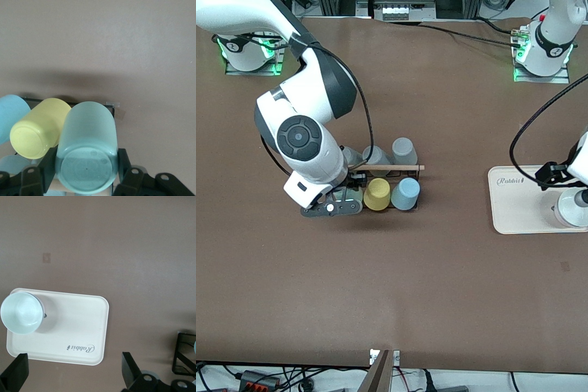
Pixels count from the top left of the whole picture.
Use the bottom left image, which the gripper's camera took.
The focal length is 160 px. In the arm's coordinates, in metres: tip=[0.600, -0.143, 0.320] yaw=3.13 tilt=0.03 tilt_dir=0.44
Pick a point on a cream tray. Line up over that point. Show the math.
Cream tray: pixel (84, 330)
Going straight down, the gripper lands at: (85, 305)
Gap right in the picture ≈ -0.005 m
Gap up in the picture ≈ -0.081 m
Picture right, in the arm's axes = (cos(yaw), sin(yaw)) = (cos(3.13), sin(3.13)) = (-1.000, 0.012)
Picture up, in the arm's axes = (-sin(yaw), cos(yaw)) = (-0.012, -1.000)
Move = gap right * picture right + gap up * picture up = -0.005 * (-1.000, 0.012) + (-0.081) * (-0.012, -1.000) = (0.006, 0.081) m
Target = tip + move = (0.600, -0.143) + (0.006, 0.081) = (0.606, -0.062) m
Length of the move = sqrt(0.006^2 + 0.081^2) = 0.081 m
Lined up before moving (within 0.02 m)? 0.081 >= 0.02, so no
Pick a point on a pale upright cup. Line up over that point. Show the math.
Pale upright cup: pixel (21, 312)
Going straight down, the gripper lands at: (85, 305)
Gap right in the picture ≈ -0.194 m
Gap up in the picture ≈ -0.016 m
Picture right, in the arm's axes = (cos(yaw), sin(yaw)) = (cos(3.13), sin(3.13)) = (-1.000, 0.012)
Picture up, in the arm's axes = (-sin(yaw), cos(yaw)) = (-0.012, -1.000)
Move = gap right * picture right + gap up * picture up = -0.194 * (-1.000, 0.012) + (-0.016) * (-0.012, -1.000) = (0.194, 0.014) m
Target = tip + move = (0.600, -0.143) + (0.194, 0.014) = (0.794, -0.129) m
Length of the move = sqrt(0.194^2 + 0.014^2) = 0.195 m
Lined up before moving (within 0.02 m)? 0.195 >= 0.02, so no
